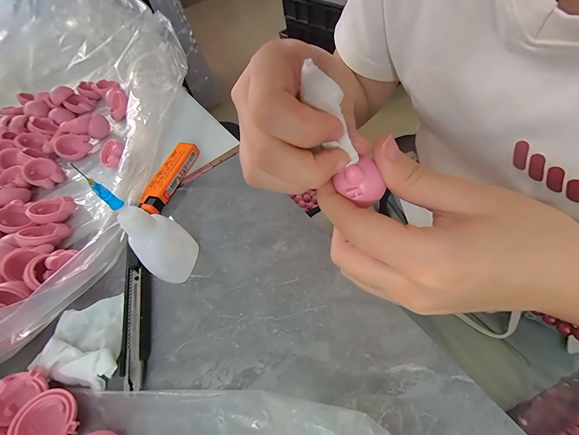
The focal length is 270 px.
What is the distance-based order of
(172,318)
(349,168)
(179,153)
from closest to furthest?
1. (349,168)
2. (172,318)
3. (179,153)

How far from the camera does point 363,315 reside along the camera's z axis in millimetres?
163

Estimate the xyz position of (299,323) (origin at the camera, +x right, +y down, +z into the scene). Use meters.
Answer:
(0.006, 0.067, 0.166)

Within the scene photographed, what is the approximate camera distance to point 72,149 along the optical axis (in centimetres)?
28.9

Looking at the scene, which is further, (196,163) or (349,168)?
(196,163)

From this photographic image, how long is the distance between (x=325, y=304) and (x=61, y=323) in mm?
177

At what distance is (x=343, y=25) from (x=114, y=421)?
0.39m

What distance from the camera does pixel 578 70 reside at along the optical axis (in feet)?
0.47

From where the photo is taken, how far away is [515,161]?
0.640 feet

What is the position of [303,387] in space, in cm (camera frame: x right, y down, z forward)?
(0.8, 9.4, 14.7)

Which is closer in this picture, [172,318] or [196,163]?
[172,318]

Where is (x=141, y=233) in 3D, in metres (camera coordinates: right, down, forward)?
(-0.086, 0.009, 0.154)

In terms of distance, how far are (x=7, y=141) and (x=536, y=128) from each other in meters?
0.49

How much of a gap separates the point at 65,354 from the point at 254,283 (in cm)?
12.2

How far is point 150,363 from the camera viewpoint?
0.17 meters

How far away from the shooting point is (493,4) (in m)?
0.17

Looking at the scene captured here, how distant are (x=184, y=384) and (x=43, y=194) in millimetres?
252

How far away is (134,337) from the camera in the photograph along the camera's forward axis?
17.0 cm

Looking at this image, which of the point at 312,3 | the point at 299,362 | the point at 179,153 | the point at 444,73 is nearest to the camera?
the point at 299,362

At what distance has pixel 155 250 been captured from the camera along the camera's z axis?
164 mm

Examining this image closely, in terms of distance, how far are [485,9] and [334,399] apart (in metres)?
0.26

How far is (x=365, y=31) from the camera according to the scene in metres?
0.27

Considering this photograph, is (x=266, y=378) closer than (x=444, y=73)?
Yes
